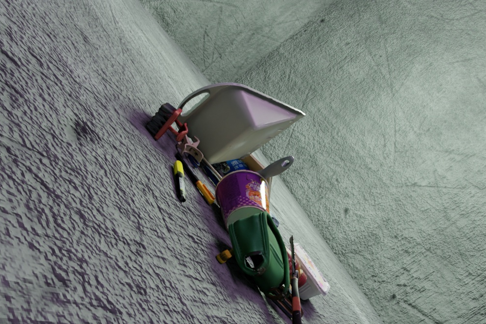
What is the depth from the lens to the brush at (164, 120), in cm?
88.3
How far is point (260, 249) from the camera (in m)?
0.704
